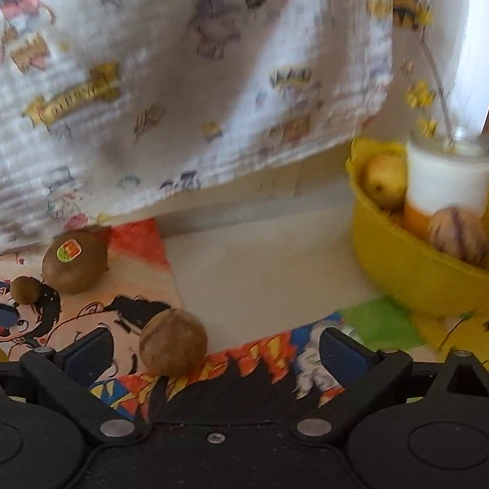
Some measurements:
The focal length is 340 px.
> Work out how far the yellow bowl at (430, 282) is from the camera's viewpoint. Give it in m.
0.220 metres
> Let's figure out how wide the small fuzzy brown fruit at (173, 341) is. Give it in m.
0.046 metres
